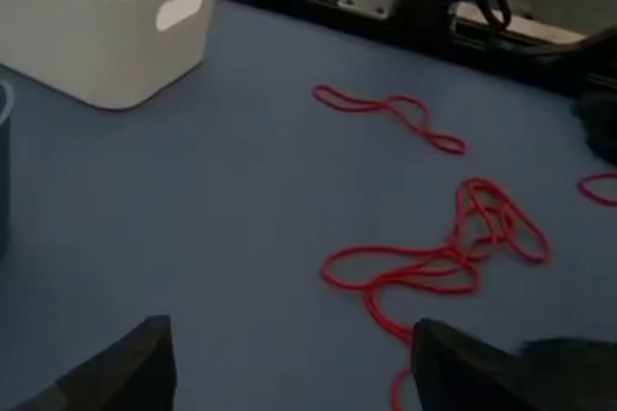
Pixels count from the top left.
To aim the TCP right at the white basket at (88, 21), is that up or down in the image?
Up
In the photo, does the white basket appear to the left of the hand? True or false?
True
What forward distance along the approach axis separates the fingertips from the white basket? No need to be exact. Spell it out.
Two hundred forty-six millimetres
